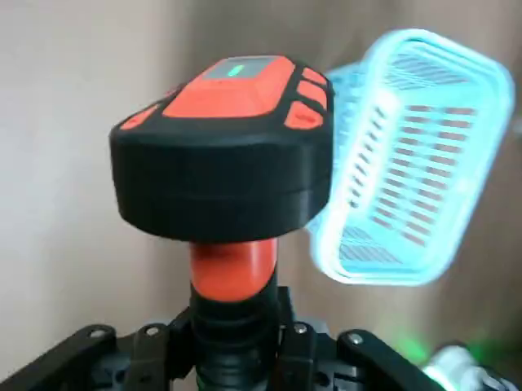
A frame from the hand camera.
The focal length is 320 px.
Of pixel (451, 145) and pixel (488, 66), pixel (488, 66) is higher.
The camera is 488 mm above the floor.
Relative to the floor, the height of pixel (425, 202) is 101 mm.
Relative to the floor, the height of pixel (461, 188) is 146 mm.
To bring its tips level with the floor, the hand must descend 357 mm.
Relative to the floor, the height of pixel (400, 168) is 51 mm.
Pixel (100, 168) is 0 mm above the floor.
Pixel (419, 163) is 75 mm above the floor.
